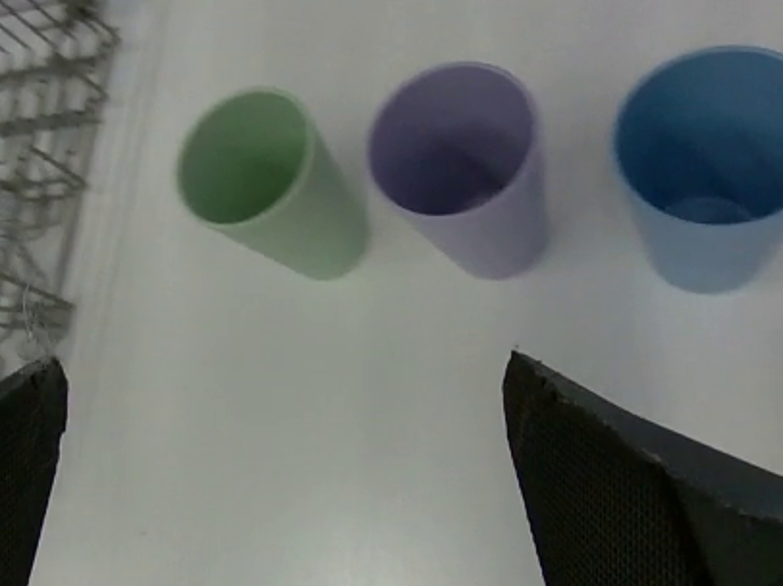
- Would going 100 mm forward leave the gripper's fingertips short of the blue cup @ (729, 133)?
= yes
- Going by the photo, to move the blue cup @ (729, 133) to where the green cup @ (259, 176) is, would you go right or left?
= left
